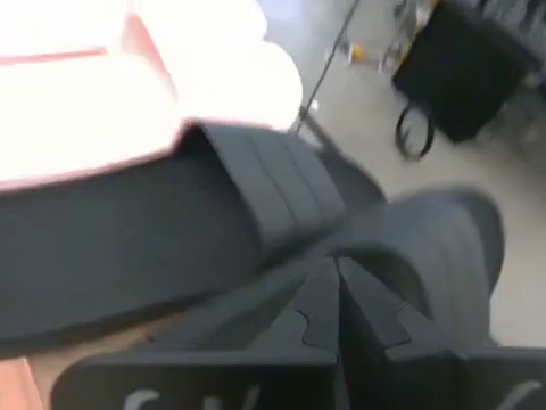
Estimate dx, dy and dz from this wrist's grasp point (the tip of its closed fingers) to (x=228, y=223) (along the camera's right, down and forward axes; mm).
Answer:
(-43, -9, 90)

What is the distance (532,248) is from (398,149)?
0.868 metres

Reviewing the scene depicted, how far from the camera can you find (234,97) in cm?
22.9

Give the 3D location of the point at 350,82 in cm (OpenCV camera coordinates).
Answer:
(48.3, -75.3, 224.2)

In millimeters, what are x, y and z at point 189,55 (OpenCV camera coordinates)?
(-49, -89, 223)

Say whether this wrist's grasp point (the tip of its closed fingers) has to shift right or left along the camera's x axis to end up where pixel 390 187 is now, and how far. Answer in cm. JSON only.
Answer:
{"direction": "right", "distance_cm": 56.6}

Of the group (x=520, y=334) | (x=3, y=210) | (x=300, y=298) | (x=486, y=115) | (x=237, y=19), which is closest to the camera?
(x=300, y=298)

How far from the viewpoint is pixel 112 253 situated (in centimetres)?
17.4

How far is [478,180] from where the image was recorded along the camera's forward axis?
2.012m

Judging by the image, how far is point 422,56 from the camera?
2.068 meters

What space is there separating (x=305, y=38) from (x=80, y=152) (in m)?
2.475

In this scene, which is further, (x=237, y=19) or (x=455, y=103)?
(x=455, y=103)

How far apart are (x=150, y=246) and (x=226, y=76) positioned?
4.49 inches

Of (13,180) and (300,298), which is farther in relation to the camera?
(13,180)

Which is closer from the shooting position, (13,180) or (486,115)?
(13,180)

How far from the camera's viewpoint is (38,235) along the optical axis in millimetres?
169

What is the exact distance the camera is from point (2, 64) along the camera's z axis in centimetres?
22.9

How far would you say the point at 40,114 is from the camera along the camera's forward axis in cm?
20.6

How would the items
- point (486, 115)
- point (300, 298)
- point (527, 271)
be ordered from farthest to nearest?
point (486, 115) > point (527, 271) > point (300, 298)

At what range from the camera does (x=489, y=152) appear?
7.254ft

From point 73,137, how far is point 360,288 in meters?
0.184

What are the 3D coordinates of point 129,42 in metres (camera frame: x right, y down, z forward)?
(-0.095, -0.108, 0.252)

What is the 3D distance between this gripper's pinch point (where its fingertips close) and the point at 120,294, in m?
0.104

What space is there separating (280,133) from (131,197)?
9.2cm

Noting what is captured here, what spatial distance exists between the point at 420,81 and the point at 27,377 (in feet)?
7.573

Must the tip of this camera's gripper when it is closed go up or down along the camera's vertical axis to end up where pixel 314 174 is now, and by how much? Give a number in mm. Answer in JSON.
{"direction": "up", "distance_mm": 37}

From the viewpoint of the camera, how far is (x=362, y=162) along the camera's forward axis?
1.842 m
